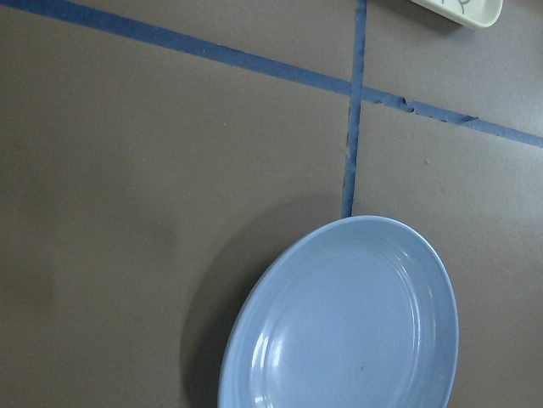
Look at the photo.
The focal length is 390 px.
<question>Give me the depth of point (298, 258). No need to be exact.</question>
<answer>24 centimetres.</answer>
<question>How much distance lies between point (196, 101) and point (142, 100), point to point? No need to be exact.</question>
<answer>3 centimetres.</answer>
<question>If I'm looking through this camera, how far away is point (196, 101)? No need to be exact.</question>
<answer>22 centimetres.</answer>
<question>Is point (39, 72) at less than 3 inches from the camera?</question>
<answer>Nope.</answer>
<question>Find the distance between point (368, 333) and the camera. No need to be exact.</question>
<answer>29 centimetres.</answer>
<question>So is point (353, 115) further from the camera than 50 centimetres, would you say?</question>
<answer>Nope.</answer>
